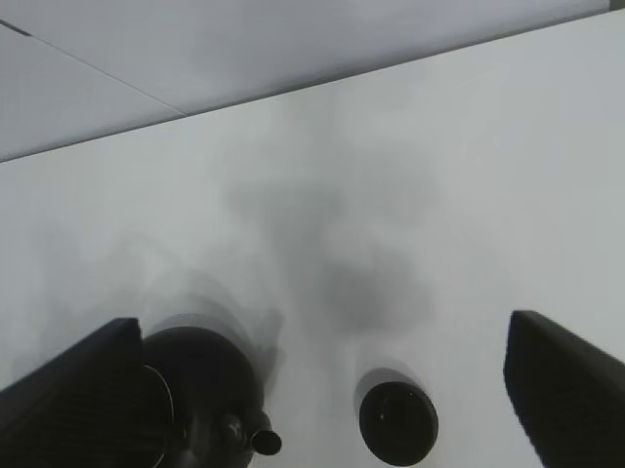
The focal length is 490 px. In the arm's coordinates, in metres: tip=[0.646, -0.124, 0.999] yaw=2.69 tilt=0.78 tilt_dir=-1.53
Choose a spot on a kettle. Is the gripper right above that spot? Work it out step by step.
Kettle: pixel (200, 389)
Going straight down, the gripper lands at: (458, 359)
Offset right in the image ≈ -0.154 m
Offset up in the image ≈ -0.018 m
Image right, in the arm's axes = (cos(yaw), sin(yaw)) = (cos(2.69), sin(2.69)) = (-0.900, 0.436)
Image up, in the arm's axes = (-sin(yaw), cos(yaw)) = (-0.436, -0.900)
Move = offset right × image right + offset up × image up = -0.154 × (-0.900, 0.436) + (-0.018) × (-0.436, -0.900) = (0.146, -0.051) m
New position = tip + move = (0.646, -0.124) + (0.146, -0.051) = (0.792, -0.175) m
Distance to move = √(0.146² + (-0.051)²) = 0.155 m
Lined up (within 0.02 m)? 0.155 ≥ 0.02, so no
